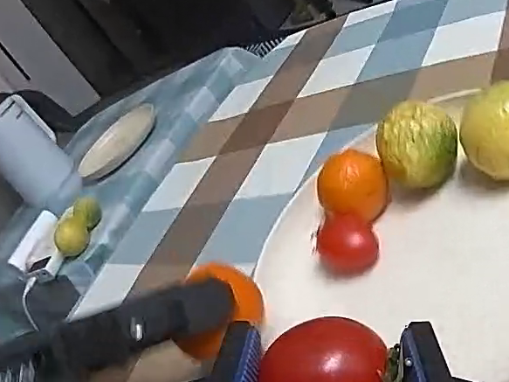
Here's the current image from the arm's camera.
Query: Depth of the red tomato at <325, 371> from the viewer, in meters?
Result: 0.114 m, roughly.
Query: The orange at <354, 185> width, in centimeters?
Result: Roughly 4.0 cm.
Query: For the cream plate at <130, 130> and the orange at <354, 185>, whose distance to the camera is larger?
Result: My answer is the cream plate.
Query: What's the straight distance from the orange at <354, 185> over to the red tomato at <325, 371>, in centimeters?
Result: Around 18.6 cm.
